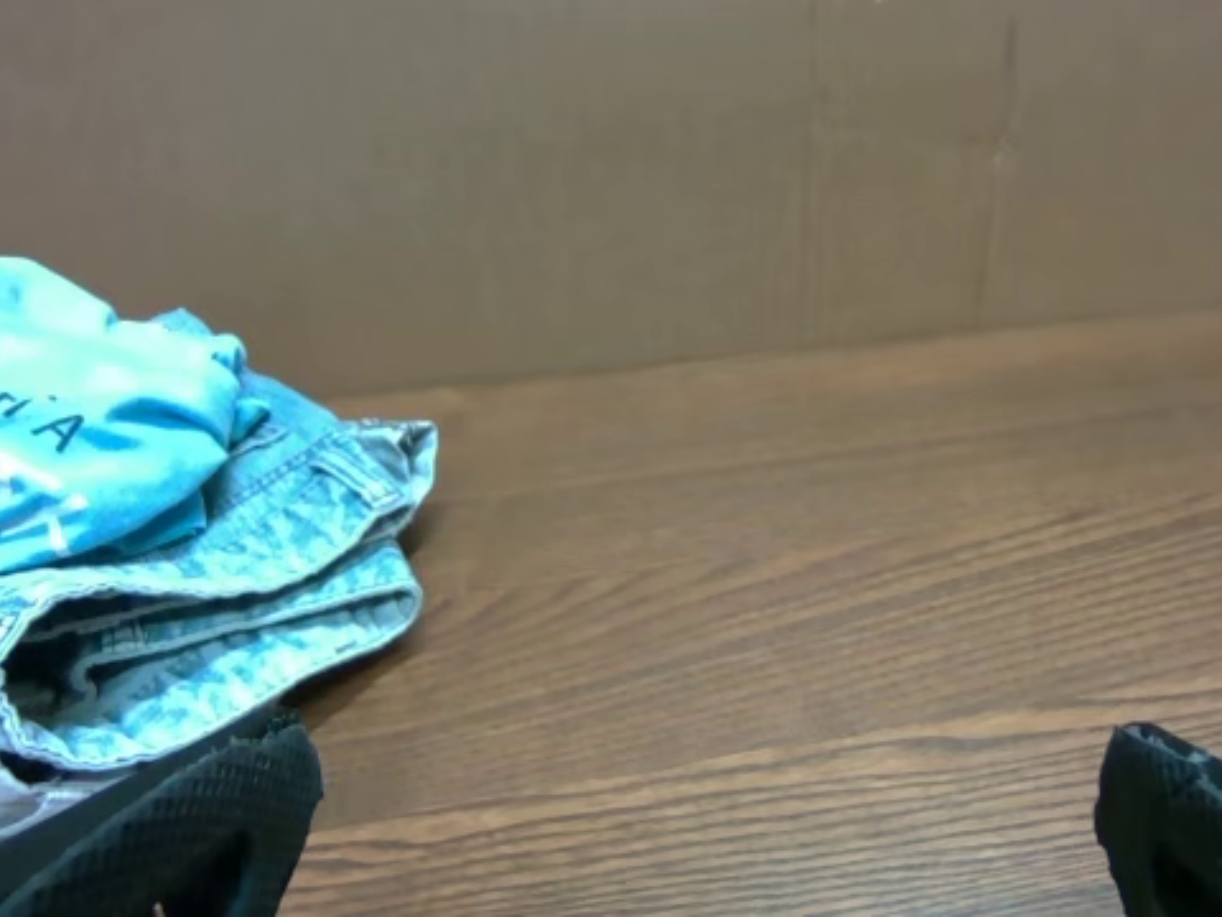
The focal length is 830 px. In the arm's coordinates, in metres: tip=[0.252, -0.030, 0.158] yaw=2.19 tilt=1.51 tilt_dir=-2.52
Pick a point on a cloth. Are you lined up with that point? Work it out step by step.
Cloth: pixel (72, 411)
Where the gripper would land if lowered vertically: below the image
Gap right in the image: about -0.229 m
Gap up in the image: about 0.197 m
Image right, in the arm's axes = (cos(yaw), sin(yaw)) = (cos(2.19), sin(2.19)) = (-0.580, 0.814)
Image up, in the arm's axes = (-sin(yaw), cos(yaw)) = (-0.814, -0.580)
Move = gap right * image right + gap up * image up = -0.229 * (-0.580, 0.814) + 0.197 * (-0.814, -0.580) = (-0.028, -0.301) m
New position = tip + move = (0.252, -0.030) + (-0.028, -0.301) = (0.224, -0.331) m
Distance to move = sqrt((-0.028)^2 + (-0.301)^2) = 0.302 m
Lined up (within 0.02 m)? 0.302 >= 0.02, so no
